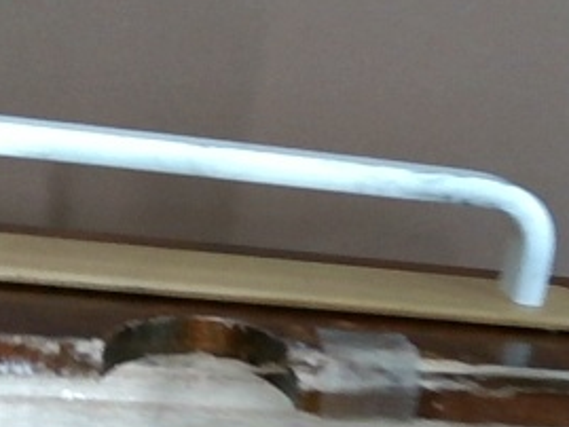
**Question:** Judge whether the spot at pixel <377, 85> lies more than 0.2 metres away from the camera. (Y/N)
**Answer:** Y

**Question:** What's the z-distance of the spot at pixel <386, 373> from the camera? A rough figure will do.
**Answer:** 0.16 metres, roughly.

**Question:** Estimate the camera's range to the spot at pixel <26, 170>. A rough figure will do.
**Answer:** I'd say 0.32 metres.

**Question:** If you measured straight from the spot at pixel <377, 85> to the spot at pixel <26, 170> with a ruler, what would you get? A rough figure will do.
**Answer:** About 0.14 metres apart.

